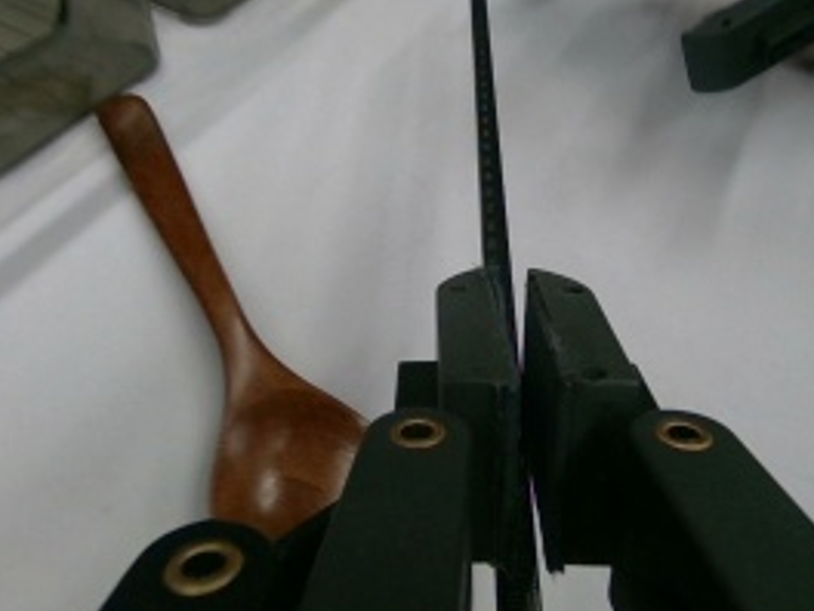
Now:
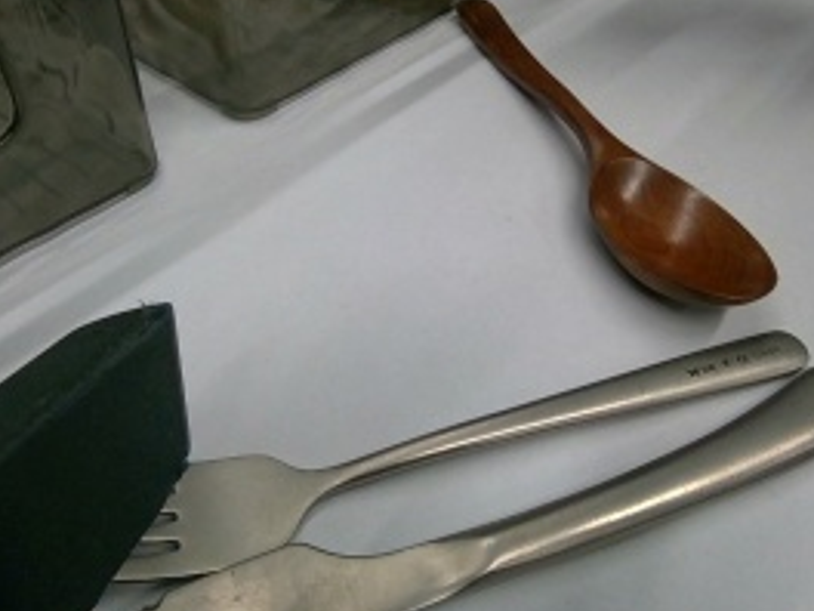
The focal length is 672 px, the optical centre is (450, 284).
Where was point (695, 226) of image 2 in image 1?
hidden
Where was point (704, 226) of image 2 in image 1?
hidden
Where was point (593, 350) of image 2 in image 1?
out of view
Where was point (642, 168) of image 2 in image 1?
[295, 411]
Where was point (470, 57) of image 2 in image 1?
[113, 188]
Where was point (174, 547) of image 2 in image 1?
out of view
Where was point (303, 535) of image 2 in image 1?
out of view
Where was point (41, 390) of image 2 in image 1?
on the gripper
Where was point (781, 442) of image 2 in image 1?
out of view
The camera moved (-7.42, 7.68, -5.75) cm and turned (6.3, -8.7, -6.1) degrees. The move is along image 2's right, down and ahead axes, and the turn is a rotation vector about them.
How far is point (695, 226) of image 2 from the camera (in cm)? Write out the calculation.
In image 1: hidden, so can't triangulate
Depth by eye ≈ 18.7 cm
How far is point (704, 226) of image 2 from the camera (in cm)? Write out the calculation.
In image 1: hidden, so can't triangulate
Depth by eye ≈ 18.8 cm
